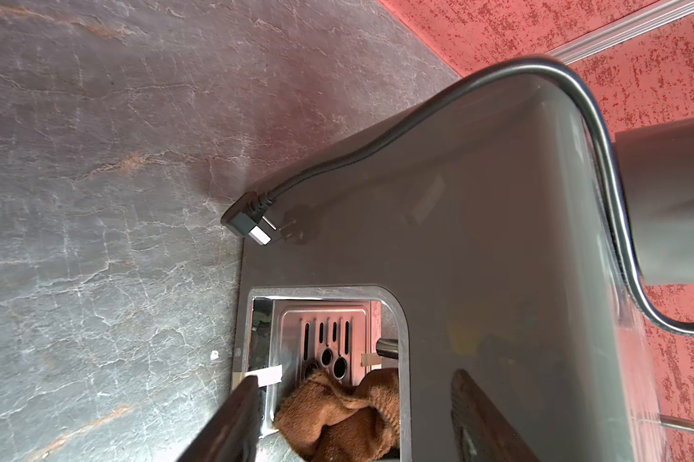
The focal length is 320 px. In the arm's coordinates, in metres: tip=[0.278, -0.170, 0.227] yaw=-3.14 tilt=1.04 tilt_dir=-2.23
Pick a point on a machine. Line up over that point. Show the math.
Machine: at (495, 246)
Going straight down, the gripper lands at: (147, 339)
Offset right in the image: about 0.058 m
Offset up in the image: about 0.045 m
Image right, in the arm's axes = (cos(yaw), sin(yaw)) = (cos(-3.14), sin(-3.14)) = (-1.000, -0.002)
Image up, in the arm's axes = (-sin(yaw), cos(yaw)) = (0.002, -1.000)
Move = offset right * image right + offset up * image up = 0.058 * (-1.000, -0.002) + 0.045 * (0.002, -1.000) = (-0.058, -0.045) m
New position = tip + move = (0.278, -0.170) + (-0.058, -0.045) = (0.220, -0.215) m
Distance to move = sqrt((-0.058)^2 + (-0.045)^2) = 0.073 m
Lined up before the move (within 0.02 m)? 0.073 >= 0.02, so no
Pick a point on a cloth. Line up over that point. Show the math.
Cloth: at (347, 422)
Going straight down, the gripper lands at: (147, 339)
Offset right in the image: about 0.147 m
Offset up in the image: about -0.069 m
Image right, in the arm's axes = (cos(yaw), sin(yaw)) = (cos(-3.14), sin(-3.14)) = (-1.000, -0.002)
Image up, in the arm's axes = (-sin(yaw), cos(yaw)) = (0.002, -1.000)
Move = offset right * image right + offset up * image up = 0.147 * (-1.000, -0.002) + (-0.069) * (0.002, -1.000) = (-0.147, 0.069) m
New position = tip + move = (0.278, -0.170) + (-0.147, 0.069) = (0.131, -0.101) m
Distance to move = sqrt((-0.147)^2 + 0.069^2) = 0.162 m
Lined up before the move (within 0.02 m)? 0.162 >= 0.02, so no
